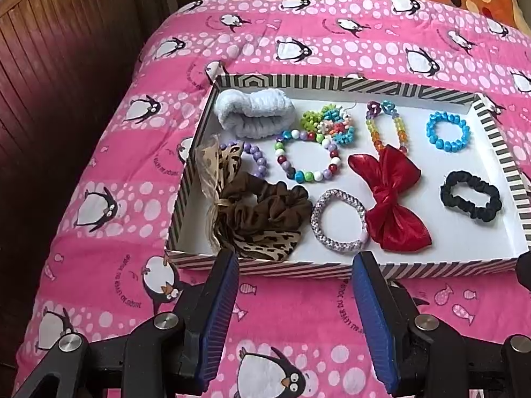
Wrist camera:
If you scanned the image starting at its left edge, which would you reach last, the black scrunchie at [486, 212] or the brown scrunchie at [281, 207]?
the black scrunchie

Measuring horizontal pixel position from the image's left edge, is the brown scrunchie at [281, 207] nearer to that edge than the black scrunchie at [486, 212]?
yes

